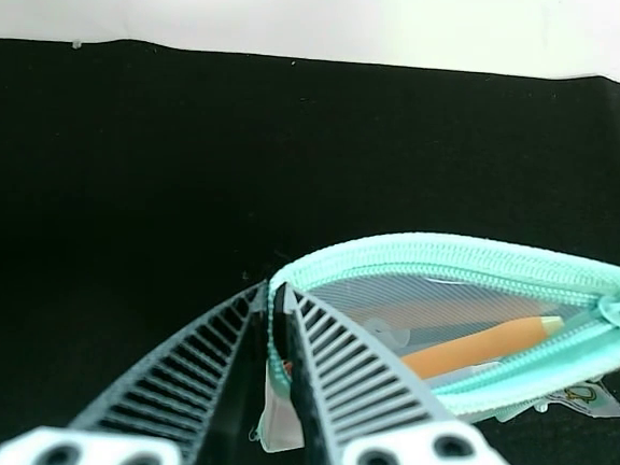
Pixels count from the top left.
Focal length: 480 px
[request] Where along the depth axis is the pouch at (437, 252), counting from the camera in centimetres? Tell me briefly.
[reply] I'd say 15.6 cm.
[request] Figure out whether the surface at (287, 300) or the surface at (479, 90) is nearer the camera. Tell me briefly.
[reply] The surface at (287, 300), by the look of it.
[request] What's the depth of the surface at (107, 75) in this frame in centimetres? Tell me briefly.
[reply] About 30.9 cm.
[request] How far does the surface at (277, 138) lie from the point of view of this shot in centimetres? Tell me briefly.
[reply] It's about 30.2 cm away.
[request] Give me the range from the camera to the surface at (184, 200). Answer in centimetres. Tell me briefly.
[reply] Looks like 29.5 cm.
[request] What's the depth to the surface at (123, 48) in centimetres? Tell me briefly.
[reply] 31.5 cm.
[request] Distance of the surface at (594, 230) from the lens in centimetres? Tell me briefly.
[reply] I'd say 30.3 cm.
